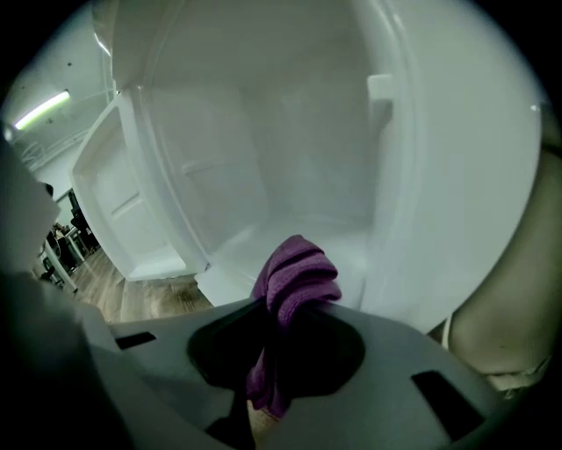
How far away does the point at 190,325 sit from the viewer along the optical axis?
0.158ft

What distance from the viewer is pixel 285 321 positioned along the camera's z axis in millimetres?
87

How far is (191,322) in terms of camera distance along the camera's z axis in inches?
2.04

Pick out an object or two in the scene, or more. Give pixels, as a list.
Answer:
- cabinet (290, 149)
- purple cloth (293, 276)

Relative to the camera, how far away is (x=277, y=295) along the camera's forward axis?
0.094m

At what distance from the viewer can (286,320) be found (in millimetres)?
87
